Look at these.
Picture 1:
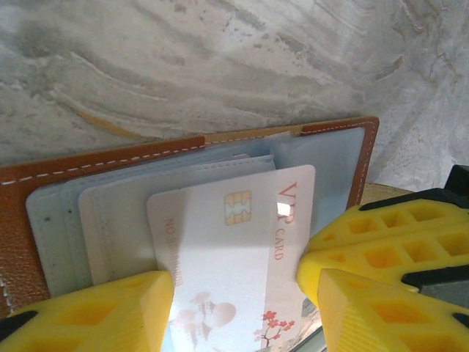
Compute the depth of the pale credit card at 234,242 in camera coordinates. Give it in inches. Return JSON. {"estimate_in": 3.8}
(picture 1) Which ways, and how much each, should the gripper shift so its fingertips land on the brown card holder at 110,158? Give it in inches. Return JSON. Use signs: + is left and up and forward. {"left_in": 1.3, "up_in": 1.8, "forward_in": -0.1}
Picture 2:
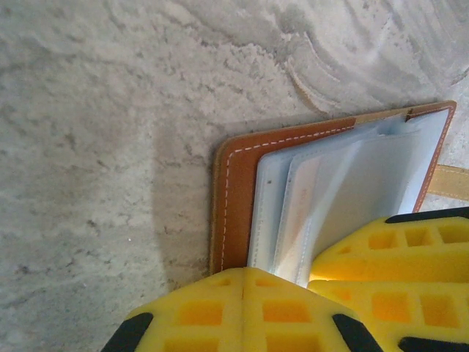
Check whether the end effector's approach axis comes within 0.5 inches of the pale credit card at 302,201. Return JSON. {"estimate": false}
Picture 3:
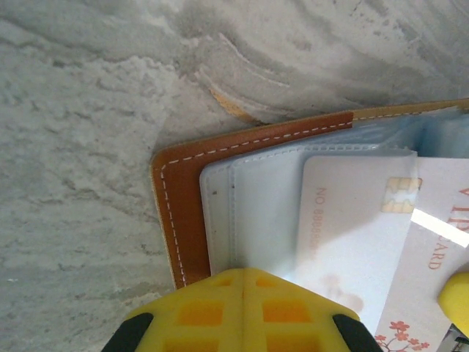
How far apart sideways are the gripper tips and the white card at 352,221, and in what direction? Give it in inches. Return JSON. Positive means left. {"left_in": -1.3}
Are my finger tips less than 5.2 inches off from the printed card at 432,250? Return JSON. {"estimate": true}
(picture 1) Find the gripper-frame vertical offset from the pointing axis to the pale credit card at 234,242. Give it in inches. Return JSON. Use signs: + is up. {"up_in": 0.4}
